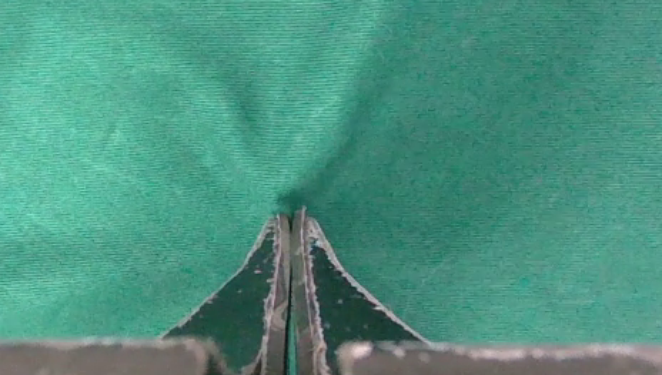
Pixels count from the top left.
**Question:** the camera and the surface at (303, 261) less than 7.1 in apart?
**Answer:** Yes

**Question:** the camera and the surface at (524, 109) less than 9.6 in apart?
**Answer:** Yes

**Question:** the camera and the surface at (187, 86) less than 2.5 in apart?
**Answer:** No

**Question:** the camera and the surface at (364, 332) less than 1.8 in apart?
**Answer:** No

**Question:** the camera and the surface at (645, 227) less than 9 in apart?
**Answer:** Yes

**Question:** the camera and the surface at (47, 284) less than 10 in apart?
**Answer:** Yes

